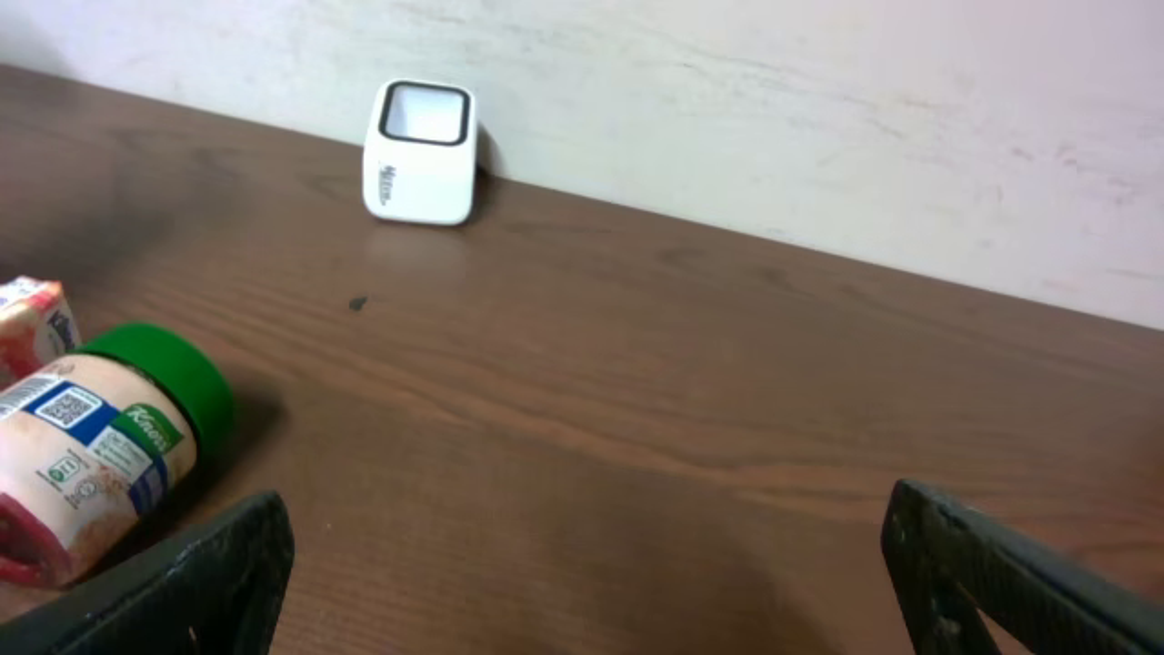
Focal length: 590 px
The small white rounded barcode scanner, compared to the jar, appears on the right side in the image.
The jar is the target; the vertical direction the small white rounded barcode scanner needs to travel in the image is down.
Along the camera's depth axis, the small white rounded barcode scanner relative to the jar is farther.
